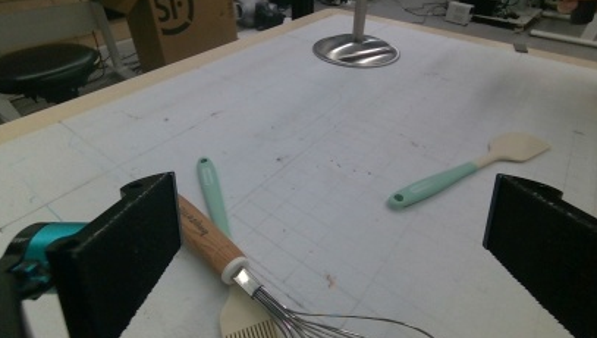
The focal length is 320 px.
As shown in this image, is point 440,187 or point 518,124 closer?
point 440,187

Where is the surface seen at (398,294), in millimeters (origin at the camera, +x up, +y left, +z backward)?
(-83, -66, -210)

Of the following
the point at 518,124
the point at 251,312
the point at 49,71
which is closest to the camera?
the point at 251,312

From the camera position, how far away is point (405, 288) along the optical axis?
21.4 cm

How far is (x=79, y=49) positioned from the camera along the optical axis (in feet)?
3.600

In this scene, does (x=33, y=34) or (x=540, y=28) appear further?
(x=540, y=28)

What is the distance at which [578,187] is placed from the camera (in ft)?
0.953

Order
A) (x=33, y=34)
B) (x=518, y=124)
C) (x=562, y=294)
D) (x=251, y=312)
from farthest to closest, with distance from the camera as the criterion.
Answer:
(x=33, y=34) → (x=518, y=124) → (x=251, y=312) → (x=562, y=294)

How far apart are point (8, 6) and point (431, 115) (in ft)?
6.634

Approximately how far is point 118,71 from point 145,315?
1971 mm

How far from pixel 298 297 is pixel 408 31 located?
0.599 metres

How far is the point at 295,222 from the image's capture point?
257 mm

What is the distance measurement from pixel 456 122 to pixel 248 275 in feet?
0.994

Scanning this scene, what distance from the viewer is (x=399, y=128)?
14.27 inches

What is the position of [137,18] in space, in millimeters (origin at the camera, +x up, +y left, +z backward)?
(757, 812, -1593)

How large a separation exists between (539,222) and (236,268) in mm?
168

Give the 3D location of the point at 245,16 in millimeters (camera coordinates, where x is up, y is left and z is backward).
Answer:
(1150, 400, -2401)

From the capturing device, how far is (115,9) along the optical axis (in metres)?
1.560

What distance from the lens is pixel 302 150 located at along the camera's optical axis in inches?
13.01

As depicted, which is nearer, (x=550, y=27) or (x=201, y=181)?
(x=201, y=181)

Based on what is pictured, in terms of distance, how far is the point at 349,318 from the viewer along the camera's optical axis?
0.651 ft

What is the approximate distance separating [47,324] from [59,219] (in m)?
0.092

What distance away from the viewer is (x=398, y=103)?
0.408 m
